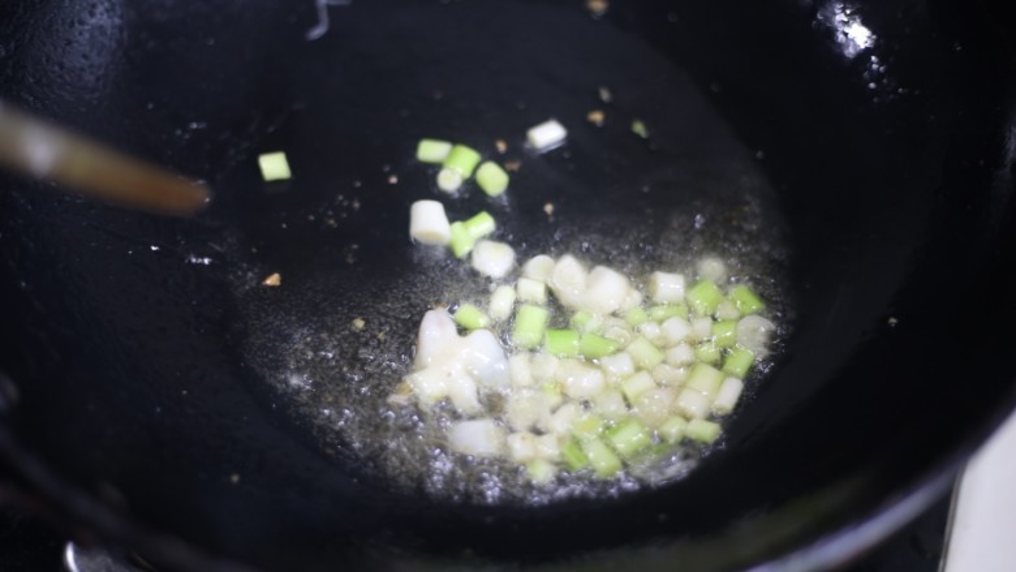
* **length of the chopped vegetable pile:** 10.0 cm
